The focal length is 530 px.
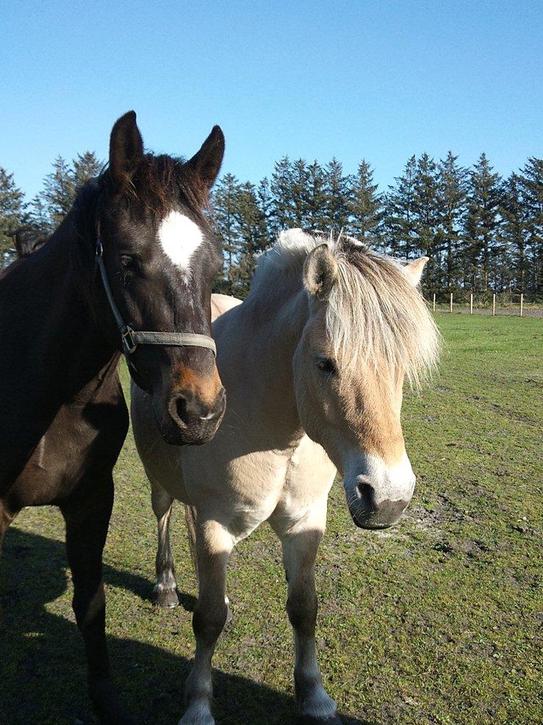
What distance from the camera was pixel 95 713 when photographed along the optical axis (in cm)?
259

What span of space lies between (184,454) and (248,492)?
48 centimetres

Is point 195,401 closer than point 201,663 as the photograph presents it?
Yes

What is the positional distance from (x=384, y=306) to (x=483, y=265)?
168ft

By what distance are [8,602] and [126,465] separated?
3097 millimetres

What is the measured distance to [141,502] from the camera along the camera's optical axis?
5437mm

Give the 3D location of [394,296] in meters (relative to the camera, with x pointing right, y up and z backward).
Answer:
(0.47, 0.25, -2.02)

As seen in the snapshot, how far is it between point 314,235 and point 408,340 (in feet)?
2.53

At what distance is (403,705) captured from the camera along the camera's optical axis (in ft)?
8.54

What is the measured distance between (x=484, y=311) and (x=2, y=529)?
37.2 m

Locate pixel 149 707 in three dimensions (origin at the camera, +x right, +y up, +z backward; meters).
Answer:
(-0.62, -1.75, -2.67)

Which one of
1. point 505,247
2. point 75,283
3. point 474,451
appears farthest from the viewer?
point 505,247

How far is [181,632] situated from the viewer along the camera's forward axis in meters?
3.31

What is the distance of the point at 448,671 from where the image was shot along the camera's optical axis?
9.28 feet

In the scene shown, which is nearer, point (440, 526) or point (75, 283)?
point (75, 283)

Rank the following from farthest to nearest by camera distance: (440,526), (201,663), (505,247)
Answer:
(505,247)
(440,526)
(201,663)

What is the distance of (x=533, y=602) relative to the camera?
3.41m

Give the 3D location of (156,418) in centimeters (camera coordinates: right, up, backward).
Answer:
(-38, -19, -178)

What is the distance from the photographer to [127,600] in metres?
3.67

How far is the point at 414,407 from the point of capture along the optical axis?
29.4 ft

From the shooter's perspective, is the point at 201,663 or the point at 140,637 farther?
the point at 140,637

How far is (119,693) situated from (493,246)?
5273 cm

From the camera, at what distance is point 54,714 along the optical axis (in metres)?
2.60
